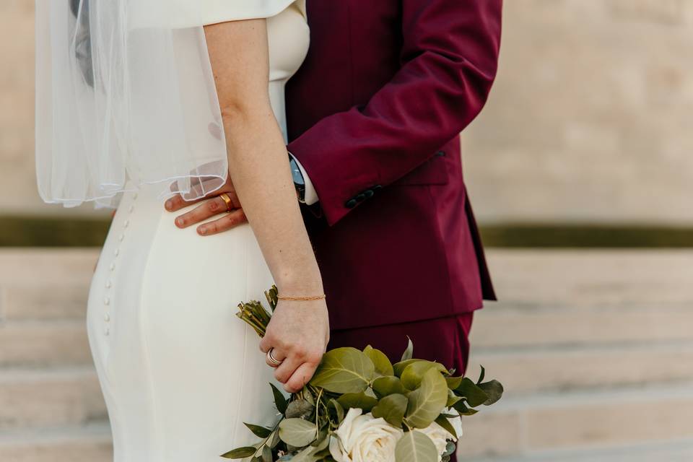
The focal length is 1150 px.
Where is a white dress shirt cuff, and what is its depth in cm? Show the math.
Position in the image: (308, 185)
Edge pixels: (289, 152), (313, 203)
Size in the image = √((313 − 289)² + (203 − 152)²) = 56 px
True size ≈ 7.1 cm
Depth = focal length × true size / size in the image = 1150 × 7.1 / 56 = 145.8 cm
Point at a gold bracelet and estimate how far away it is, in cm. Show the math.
Position in the image: (300, 298)
Edge pixels: (276, 298), (324, 297)
Size in the image = √((324 − 276)² + (298 − 297)²) = 48 px
True size ≈ 5.8 cm
Depth = focal length × true size / size in the image = 1150 × 5.8 / 48 = 139.0 cm
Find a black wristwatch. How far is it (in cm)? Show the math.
Position in the image: (297, 179)
Edge pixels: (289, 152), (304, 203)
Size in the image = √((304 − 289)² + (203 − 152)²) = 53 px
True size ≈ 6.7 cm
Depth = focal length × true size / size in the image = 1150 × 6.7 / 53 = 145.4 cm
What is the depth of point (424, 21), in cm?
148.4
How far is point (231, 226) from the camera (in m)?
1.441
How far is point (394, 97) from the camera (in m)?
1.470
